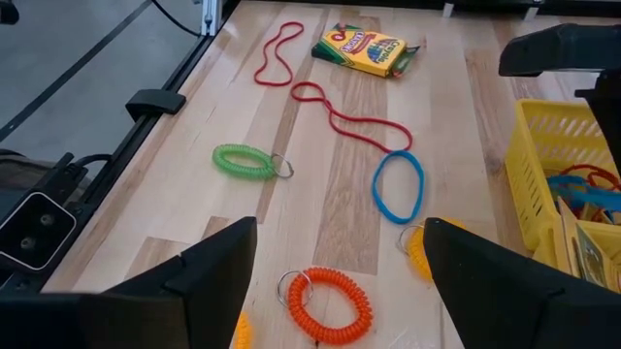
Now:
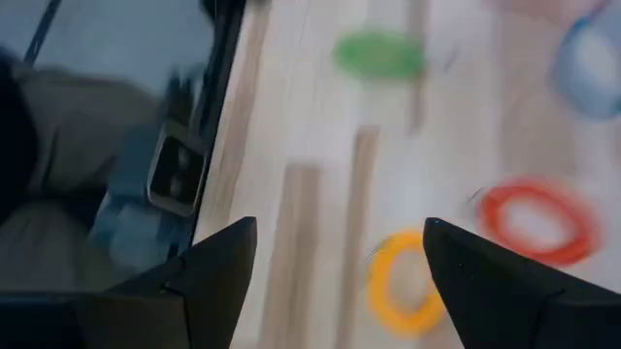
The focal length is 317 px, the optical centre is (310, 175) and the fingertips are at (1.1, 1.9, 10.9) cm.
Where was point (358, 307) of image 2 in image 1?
out of view
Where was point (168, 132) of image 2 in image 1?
[39, 190]
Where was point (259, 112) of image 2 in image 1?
[139, 194]
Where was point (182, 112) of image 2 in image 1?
[66, 183]
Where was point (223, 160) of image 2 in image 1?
[94, 230]
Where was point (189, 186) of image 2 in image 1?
[46, 245]
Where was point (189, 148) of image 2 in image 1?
[58, 208]
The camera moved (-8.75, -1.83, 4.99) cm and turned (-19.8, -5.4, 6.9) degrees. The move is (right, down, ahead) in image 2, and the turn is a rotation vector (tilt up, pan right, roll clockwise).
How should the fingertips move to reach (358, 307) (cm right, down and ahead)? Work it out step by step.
In image 1: out of view, so can't triangulate
Estimated depth ≈ 17.8 cm
Right of the camera = (x − centre x) × depth / focal length = (358 − 310) × 17.8 / 317 = 2.7 cm
Down from the camera = (y − centre y) × depth / focal length = (307 − 175) × 17.8 / 317 = 7.4 cm
Offset = (right, down, depth) − fingertips = (2.7, 7.4, 17.8) − (1.1, 1.9, 10.9) = (1.6, 5.5, 6.9) cm
Between the fingers? no
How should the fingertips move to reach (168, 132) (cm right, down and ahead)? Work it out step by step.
In image 1: (39, 190)
Lens distortion: small
Without the rotation = (39, 190) rotated by (19.8, 5.4, -6.9) degrees = (78, 111)
Parallax in x = 78 − 168 = -90 px
Pixels from centre = 78 − 310 = -232 px
Depth = (focal length × move right − pixels from centre × move ahead) / parallax = (317 × (-8.75) − (-232) × 4.99) / (-90) = (-2773.75 − (-1157.68)) / (-90) = -1616.07 / (-90) = 18.0 cm
Right of the camera = (x − centre x) × depth / focal length = (168 − 310) × 18.0 / 317 = -8.1 cm
Down from the camera = (y − centre y) × depth / focal length = (132 − 175) × 18.0 / 317 = -2.4 cm
Offset = (right, down, depth) − fingertips = (-8.1, -2.4, 18.0) − (1.1, 1.9, 10.9) = (-9.2, -4.3, 7.1) cm
Between the fingers? no
